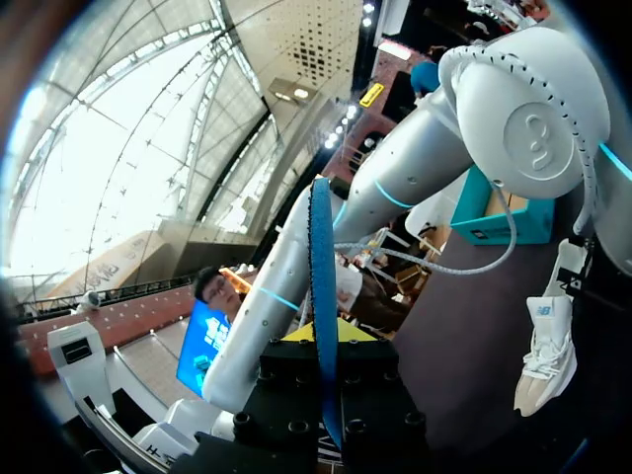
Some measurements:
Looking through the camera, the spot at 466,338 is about 46.0 cm away.
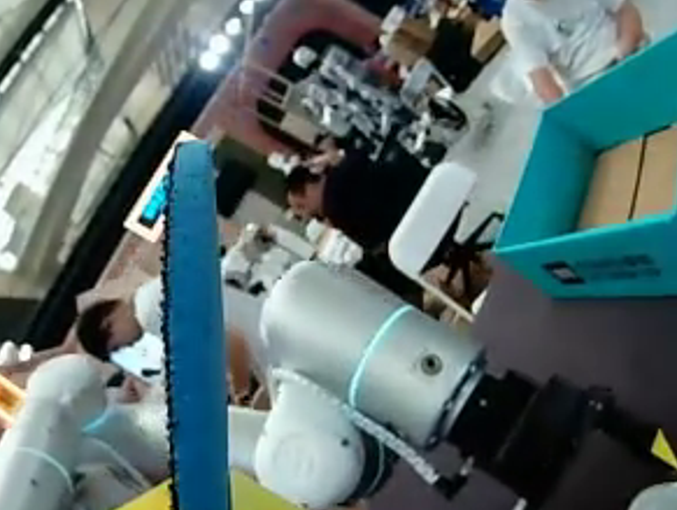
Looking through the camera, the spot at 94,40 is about 563.7 cm away.
